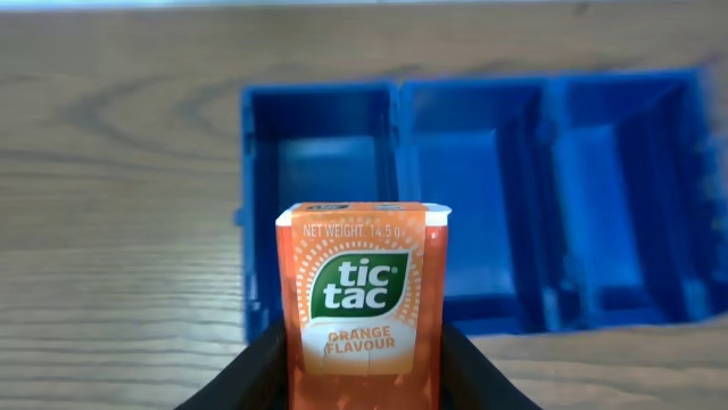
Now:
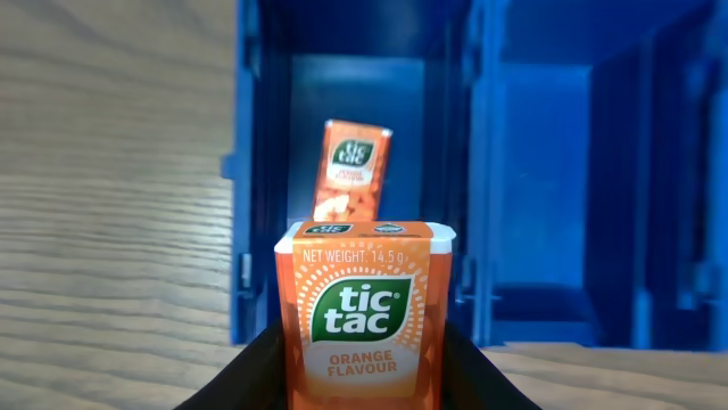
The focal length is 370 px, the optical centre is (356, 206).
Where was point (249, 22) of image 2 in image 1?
[248, 120]
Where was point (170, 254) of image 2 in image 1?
[188, 299]
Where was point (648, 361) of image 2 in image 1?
[582, 351]
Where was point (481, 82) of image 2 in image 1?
[400, 148]
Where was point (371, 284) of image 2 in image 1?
moved
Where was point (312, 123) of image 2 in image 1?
[295, 190]
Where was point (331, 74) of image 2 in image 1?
[307, 153]
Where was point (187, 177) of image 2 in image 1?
[202, 237]
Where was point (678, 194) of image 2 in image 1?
[549, 209]
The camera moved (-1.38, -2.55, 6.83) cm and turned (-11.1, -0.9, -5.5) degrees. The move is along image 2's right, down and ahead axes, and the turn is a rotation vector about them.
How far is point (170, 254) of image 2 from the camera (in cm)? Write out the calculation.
Same point in image 1: (188, 299)
Lens distortion: small
Without the rotation = (188, 299) rotated by (11.1, 0.9, 5.5) degrees = (195, 210)
Parallax in y = 210 - 254 = -44 px
Pixels from centre = 210 - 206 = 4 px
Depth = (focal length * move down - pixels from centre * move ahead) / parallax = (370 * (-2.55) - 4 * 6.83) / (-44) = (-943.5 - 27.32) / (-44) = -970.82 / (-44) = 22.1 cm
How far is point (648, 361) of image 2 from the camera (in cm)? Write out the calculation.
Same point in image 1: (582, 351)
Lens distortion: small
Without the rotation = (582, 351) rotated by (11.1, 0.9, 5.5) degrees = (565, 294)
Parallax in x = 565 - 648 = -83 px
Pixels from centre = 565 - 356 = 209 px
Depth = (focal length * move right - pixels from centre * move ahead) / parallax = (370 * (-1.38) - 209 * 6.83) / (-83) = (-510.6 - 1427.47) / (-83) = -1938.07 / (-83) = 23.4 cm
